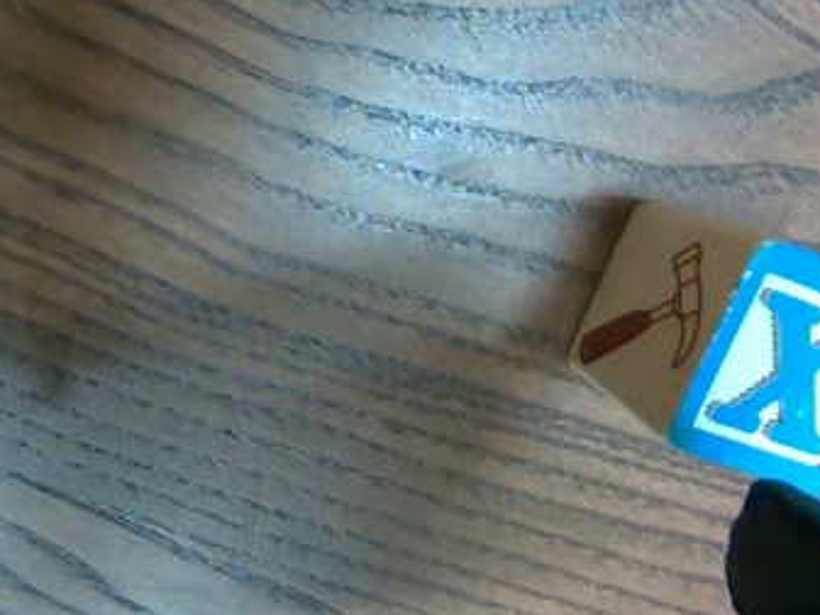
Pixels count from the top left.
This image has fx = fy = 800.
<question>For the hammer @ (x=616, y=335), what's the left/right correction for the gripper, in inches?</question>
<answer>Maybe 1.9 in right.</answer>
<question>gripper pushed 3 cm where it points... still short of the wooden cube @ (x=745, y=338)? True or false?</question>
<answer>False</answer>
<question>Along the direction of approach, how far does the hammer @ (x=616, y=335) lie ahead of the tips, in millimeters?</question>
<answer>I'd say 34 mm.</answer>
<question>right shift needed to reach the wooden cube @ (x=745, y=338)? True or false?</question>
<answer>True</answer>
